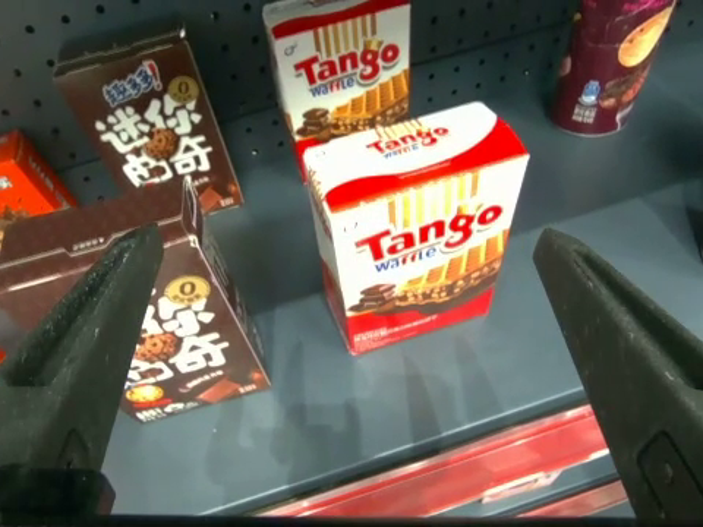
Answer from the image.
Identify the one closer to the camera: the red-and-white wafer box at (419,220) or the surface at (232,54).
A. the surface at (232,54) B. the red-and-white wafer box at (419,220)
B
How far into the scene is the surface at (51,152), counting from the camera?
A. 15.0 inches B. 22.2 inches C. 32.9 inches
A
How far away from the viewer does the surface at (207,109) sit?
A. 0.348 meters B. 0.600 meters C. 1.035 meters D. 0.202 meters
A
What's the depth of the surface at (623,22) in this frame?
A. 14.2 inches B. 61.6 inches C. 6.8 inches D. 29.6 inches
A
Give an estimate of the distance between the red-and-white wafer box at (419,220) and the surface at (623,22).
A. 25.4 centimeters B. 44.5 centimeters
A
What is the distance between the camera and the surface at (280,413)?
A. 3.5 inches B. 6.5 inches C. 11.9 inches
C
